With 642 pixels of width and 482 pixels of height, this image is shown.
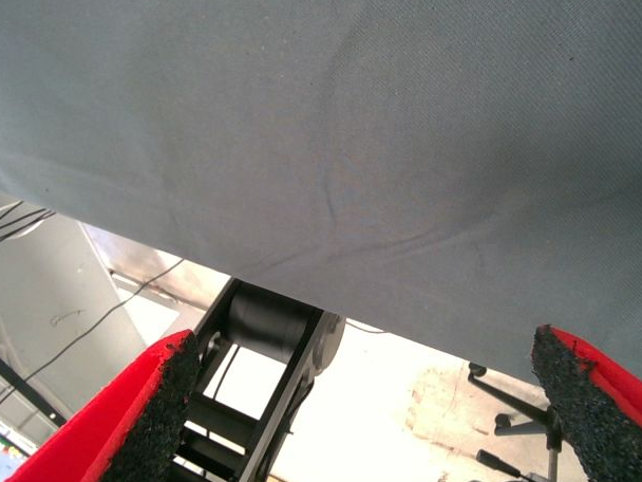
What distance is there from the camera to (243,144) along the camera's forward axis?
218 millimetres

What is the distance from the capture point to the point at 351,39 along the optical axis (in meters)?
0.16

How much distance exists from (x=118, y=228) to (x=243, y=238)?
12.7 centimetres

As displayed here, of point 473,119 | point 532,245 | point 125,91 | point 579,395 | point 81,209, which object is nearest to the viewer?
point 579,395

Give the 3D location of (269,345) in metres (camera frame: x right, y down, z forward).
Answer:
(-0.077, 0.156, 0.610)

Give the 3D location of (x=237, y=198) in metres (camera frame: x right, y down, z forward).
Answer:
(-0.050, -0.026, 0.247)

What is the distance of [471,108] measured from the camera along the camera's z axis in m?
0.16

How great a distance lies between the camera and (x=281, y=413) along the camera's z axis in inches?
20.51

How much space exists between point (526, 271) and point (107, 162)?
0.27 metres

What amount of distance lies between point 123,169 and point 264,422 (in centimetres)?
36.0

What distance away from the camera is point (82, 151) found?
0.932ft

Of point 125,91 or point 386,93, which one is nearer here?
point 386,93

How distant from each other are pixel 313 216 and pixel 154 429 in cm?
16.5

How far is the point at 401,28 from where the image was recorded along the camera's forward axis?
150 millimetres

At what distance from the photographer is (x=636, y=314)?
18.2cm

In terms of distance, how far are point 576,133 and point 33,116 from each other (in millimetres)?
326

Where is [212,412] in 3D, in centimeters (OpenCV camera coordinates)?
(-14.0, 22.2, 52.3)

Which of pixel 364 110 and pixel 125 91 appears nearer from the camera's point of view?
pixel 364 110

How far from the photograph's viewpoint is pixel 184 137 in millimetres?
233

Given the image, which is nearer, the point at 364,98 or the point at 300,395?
the point at 364,98

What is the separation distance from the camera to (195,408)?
528mm

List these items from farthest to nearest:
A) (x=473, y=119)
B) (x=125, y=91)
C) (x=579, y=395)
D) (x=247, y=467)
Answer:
(x=247, y=467), (x=125, y=91), (x=473, y=119), (x=579, y=395)

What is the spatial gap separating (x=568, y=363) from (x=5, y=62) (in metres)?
0.34
